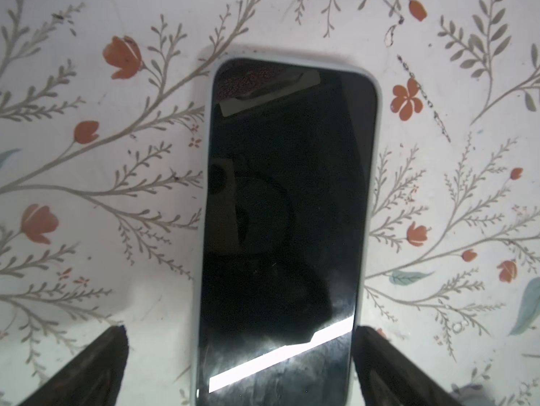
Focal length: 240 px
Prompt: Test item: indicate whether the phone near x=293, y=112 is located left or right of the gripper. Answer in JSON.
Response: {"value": "right"}

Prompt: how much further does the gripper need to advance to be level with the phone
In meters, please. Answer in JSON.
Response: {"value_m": 0.042}

